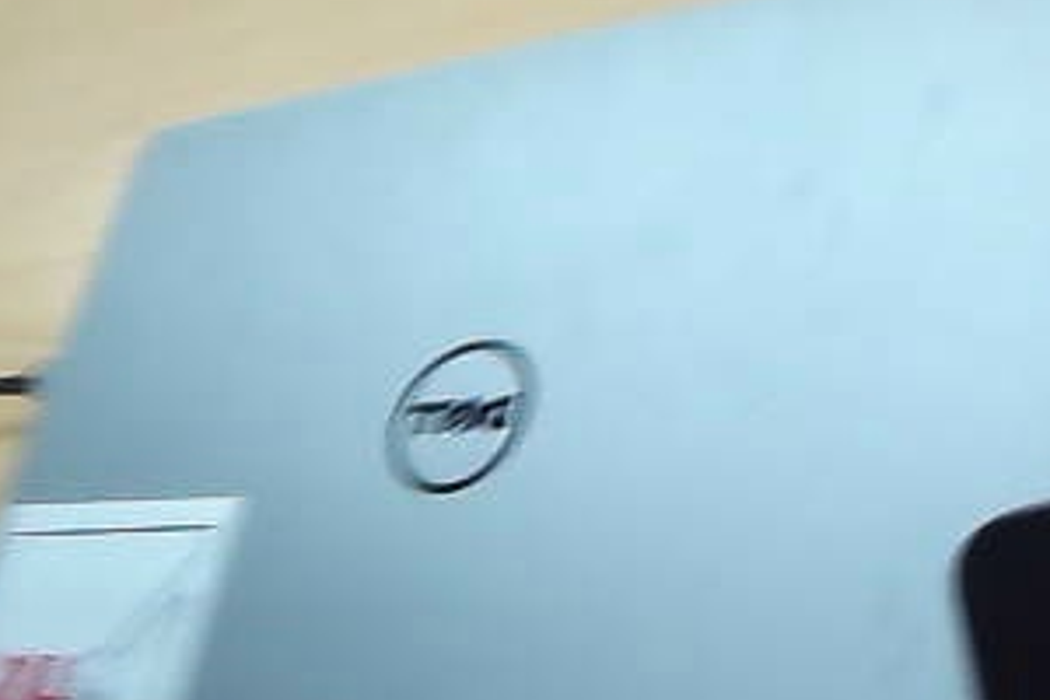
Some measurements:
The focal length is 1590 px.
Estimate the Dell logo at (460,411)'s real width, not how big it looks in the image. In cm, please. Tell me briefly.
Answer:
For the Dell logo at (460,411), the width is 4.0 cm.
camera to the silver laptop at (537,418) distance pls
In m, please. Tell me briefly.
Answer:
In this image, the depth of the silver laptop at (537,418) is roughly 0.356 m.
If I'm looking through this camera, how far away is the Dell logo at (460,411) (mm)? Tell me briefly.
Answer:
The depth of the Dell logo at (460,411) is 370 mm.
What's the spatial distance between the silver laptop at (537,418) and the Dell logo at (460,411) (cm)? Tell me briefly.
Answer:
distance from the silver laptop at (537,418) to the Dell logo at (460,411) is roughly 2.3 cm
